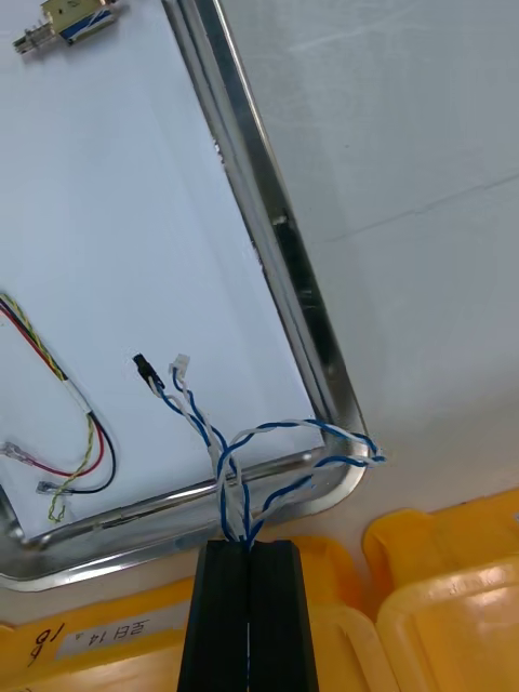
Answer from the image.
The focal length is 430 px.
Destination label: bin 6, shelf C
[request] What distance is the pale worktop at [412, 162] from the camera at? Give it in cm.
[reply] 22.5 cm
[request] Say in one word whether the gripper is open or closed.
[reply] Closed
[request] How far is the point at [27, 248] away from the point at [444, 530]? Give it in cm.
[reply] 29.1 cm
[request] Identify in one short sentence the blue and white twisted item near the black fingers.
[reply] It is a pair of twisted wires with small connectors on the end.
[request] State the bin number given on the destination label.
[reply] Bin 6
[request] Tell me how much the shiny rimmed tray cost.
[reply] Can't tell from the photo.
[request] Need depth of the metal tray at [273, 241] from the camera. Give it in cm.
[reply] 21.1 cm
